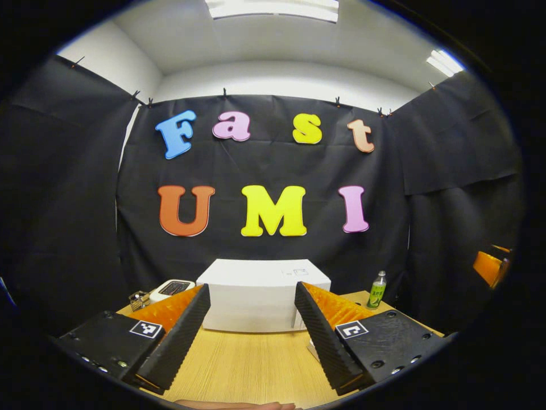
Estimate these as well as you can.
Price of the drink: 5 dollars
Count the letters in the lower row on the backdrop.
Three letters.
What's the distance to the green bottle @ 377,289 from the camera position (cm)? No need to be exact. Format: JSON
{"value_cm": 55}
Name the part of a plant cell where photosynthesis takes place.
The chloroplast.
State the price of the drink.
The drink costs 5 dollars.
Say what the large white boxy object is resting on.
It is resting on a wooden table.
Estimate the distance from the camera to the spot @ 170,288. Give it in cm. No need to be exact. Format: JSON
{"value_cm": 48}
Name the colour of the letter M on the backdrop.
Yellow.
